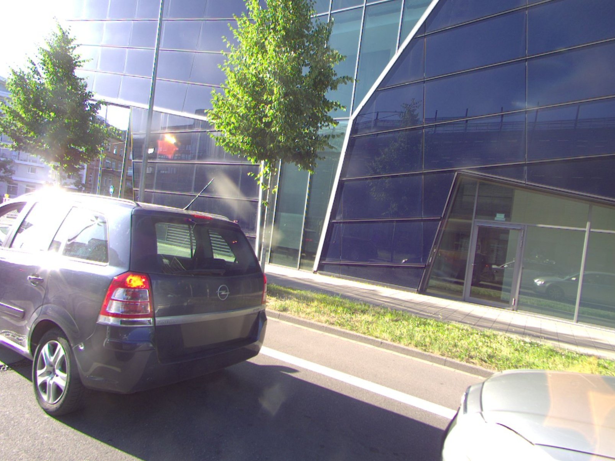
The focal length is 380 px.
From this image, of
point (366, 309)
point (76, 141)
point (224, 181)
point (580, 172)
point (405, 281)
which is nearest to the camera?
point (366, 309)

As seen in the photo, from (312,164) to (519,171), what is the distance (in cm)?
577

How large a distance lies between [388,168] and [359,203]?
1384mm

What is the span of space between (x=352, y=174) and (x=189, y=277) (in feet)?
30.2

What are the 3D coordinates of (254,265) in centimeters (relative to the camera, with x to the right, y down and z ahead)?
(-51, 33, 364)

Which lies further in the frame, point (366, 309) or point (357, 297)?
point (357, 297)

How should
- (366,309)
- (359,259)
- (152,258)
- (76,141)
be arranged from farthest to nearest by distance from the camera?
(76,141) > (359,259) > (366,309) > (152,258)

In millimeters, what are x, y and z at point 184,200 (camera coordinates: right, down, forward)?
(-5434, -1279, 16944)

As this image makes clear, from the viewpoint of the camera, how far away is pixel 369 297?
9.61 meters

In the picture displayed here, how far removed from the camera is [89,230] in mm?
3099

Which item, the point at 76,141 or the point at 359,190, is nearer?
the point at 359,190

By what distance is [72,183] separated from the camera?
74929 millimetres

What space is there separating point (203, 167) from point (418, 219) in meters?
9.56

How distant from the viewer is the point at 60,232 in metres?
3.28

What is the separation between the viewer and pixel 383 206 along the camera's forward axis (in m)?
11.9

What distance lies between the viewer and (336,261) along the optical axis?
1278 centimetres

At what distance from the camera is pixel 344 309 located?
7.86m

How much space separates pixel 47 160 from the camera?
13328 millimetres

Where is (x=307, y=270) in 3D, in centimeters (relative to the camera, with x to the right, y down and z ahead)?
(1, 136, 1324)

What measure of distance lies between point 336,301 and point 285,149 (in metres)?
3.43

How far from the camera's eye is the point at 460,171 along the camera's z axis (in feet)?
35.2

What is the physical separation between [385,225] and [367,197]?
1.07 meters

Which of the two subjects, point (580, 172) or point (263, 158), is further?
point (580, 172)
